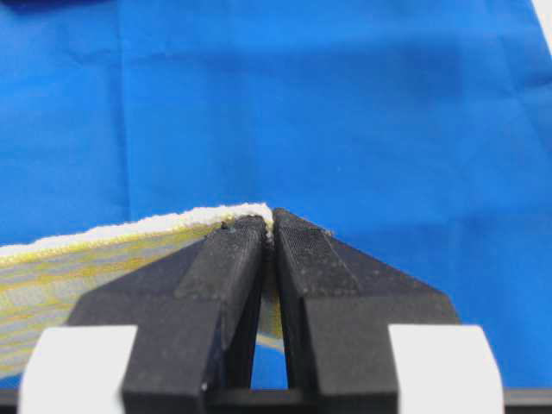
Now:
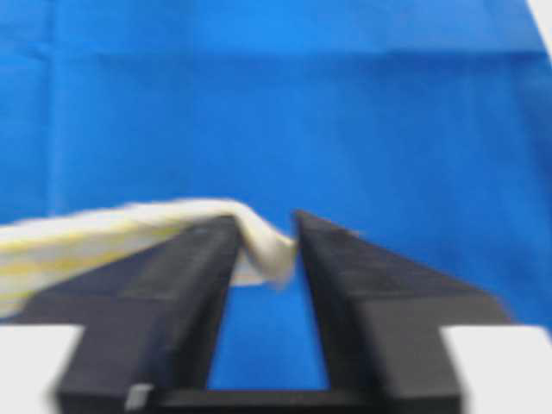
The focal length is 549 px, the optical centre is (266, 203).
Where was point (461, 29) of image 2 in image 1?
[527, 177]
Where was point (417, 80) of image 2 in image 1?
[487, 242]
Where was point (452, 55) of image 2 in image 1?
[520, 208]
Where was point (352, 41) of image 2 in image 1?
[416, 208]
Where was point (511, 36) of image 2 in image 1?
out of view
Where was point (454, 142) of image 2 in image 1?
[535, 308]
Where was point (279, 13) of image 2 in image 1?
[340, 187]
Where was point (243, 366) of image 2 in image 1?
out of view
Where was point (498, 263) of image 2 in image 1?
out of view
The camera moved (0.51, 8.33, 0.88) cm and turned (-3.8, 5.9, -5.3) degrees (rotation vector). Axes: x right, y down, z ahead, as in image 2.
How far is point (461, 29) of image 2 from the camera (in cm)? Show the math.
Match in image 1: (527, 177)
Lens distortion: small
Corrected for the turn = (527, 177) rotated by (3.8, -5.9, 5.3) degrees = (464, 163)
Shift in y = 163 - 29 = 134 px
Pixels from centre = 163 - 203 = -40 px
Depth = (focal length * move down - pixels from centre * move ahead) / shift = (549 * 8.33 - (-40) * 0.88) / 134 = (4573.17 - (-35.2)) / 134 = 4608.37 / 134 = 34.4 cm
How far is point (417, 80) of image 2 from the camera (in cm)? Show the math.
Match in image 1: (487, 242)
Lens distortion: small
Corrected for the turn = (487, 242) rotated by (3.8, -5.9, 5.3) degrees = (420, 222)
Shift in y = 222 - 80 = 142 px
Pixels from centre = 222 - 203 = 19 px
Depth = (focal length * move down - pixels from centre * move ahead) / shift = (549 * 8.33 - 19 * 0.88) / 142 = (4573.17 - 16.72) / 142 = 4556.45 / 142 = 32.1 cm
